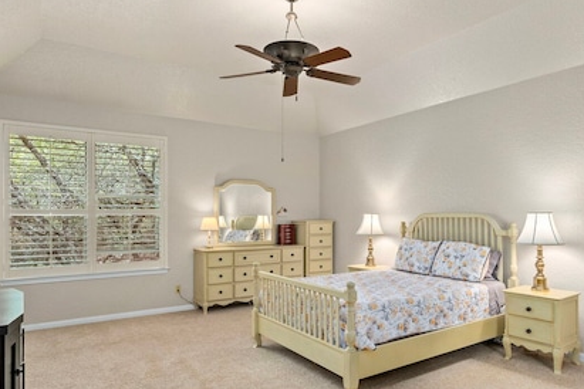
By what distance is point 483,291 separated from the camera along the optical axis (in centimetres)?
396

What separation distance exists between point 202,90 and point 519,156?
3.87 m

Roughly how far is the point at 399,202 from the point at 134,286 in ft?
11.9

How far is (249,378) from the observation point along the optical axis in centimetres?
351

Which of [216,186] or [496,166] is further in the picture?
[216,186]

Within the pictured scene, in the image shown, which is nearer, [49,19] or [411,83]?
[49,19]

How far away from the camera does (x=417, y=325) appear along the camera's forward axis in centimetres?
345

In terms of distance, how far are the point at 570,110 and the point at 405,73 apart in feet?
6.05

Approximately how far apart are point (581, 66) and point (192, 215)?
4.84m

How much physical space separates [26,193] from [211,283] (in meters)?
2.35

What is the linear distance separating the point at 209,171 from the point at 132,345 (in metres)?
2.66

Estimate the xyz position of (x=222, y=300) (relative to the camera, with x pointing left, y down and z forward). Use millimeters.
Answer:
(921, 1433, 5912)

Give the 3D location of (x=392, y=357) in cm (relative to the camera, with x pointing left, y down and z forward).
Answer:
(-78, 125, 325)

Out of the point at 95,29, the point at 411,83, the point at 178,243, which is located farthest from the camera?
the point at 178,243

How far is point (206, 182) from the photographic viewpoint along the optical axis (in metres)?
6.32

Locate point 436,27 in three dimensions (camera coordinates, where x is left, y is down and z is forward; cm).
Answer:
(-137, -156, 410)

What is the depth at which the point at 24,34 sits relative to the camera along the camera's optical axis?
4.25 m

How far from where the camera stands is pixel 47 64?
4920 mm

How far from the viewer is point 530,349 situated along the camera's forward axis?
362cm

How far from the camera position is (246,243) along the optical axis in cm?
650

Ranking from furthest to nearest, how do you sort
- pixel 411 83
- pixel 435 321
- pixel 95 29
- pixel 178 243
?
pixel 178 243 > pixel 411 83 > pixel 95 29 > pixel 435 321

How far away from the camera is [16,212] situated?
17.0ft
